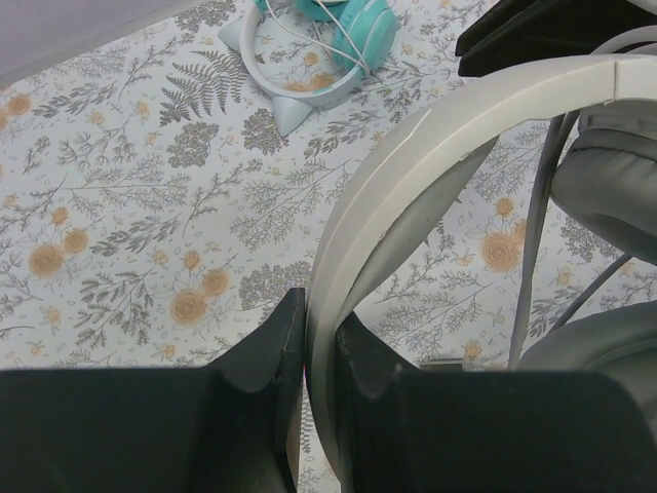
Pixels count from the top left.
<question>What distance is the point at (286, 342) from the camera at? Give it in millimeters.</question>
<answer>Estimated at 93 millimeters.</answer>
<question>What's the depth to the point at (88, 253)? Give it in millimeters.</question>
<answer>Maybe 475 millimeters.</answer>
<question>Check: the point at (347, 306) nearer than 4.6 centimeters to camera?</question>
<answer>no</answer>
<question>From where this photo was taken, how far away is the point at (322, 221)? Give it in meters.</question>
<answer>It's 0.478 meters away.</answer>
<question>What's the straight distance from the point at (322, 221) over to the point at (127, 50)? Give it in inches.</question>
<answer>I get 13.7 inches.</answer>
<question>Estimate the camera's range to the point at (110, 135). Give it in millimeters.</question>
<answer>Its depth is about 503 millimeters.</answer>
